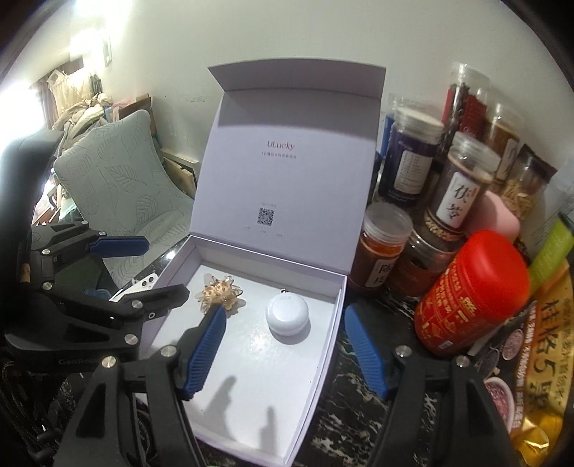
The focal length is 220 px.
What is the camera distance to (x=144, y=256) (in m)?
0.695

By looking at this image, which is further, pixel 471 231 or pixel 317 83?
pixel 317 83

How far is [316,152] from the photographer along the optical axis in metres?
0.237

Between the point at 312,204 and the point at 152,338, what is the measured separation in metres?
0.272

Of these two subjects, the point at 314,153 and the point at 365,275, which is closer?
the point at 314,153

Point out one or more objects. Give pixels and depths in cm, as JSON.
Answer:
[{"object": "tabletop", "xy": [344, 414], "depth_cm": 19.1}, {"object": "jars", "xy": [455, 187], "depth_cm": 17.0}]

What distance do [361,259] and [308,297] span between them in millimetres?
88

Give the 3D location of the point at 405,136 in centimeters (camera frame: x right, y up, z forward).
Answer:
(13.0, 12.0, 19.0)

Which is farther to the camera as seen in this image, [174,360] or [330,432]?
[330,432]

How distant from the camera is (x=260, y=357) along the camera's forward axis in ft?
0.782

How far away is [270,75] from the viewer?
0.217 m

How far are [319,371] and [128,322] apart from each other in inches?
7.32

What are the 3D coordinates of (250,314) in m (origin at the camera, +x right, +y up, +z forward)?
(-0.045, -0.085, 0.276)

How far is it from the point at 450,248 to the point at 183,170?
3.153 feet

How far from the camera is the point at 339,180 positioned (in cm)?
23.4

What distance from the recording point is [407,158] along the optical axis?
0.200 metres

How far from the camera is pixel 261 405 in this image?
0.199m

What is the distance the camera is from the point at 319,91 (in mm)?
227
